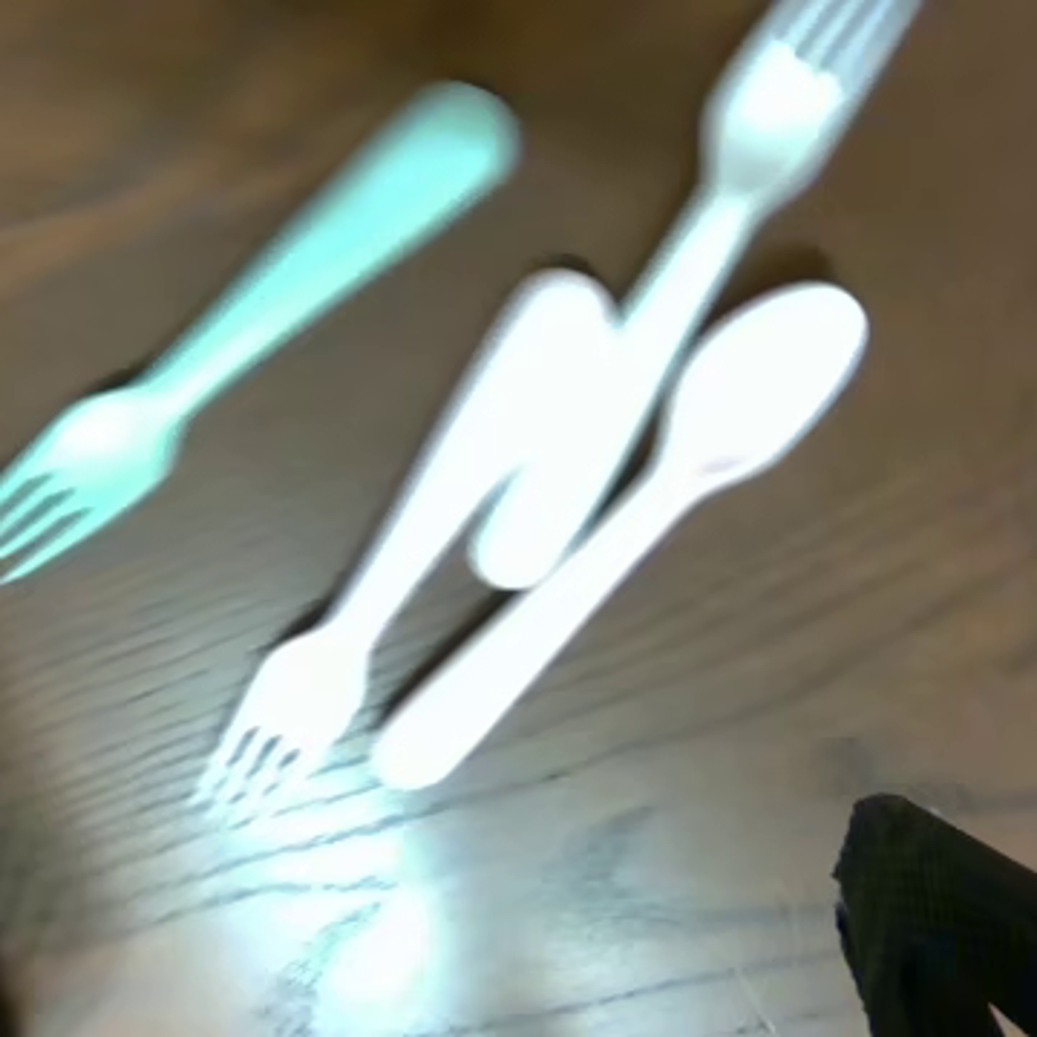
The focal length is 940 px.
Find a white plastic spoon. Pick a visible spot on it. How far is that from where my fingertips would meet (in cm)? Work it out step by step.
Where the fingertips would meet: at (392, 858), depth ≈ 9.5 cm
White plastic spoon: at (764, 375), depth ≈ 22.5 cm
Ahead = object depth - fingertip depth = 22.5 - 9.5 = 13.0 cm
Right of the fingertips ≈ 8.9 cm
Down from the fingertips ≈ -6.8 cm
Total distance = √(ahead² + right² + down²) = √(13.0² + 8.9² + (-6.8)²) = 17.2 cm
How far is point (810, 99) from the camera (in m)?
0.213
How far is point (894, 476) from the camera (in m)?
0.231
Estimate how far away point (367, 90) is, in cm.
21.5
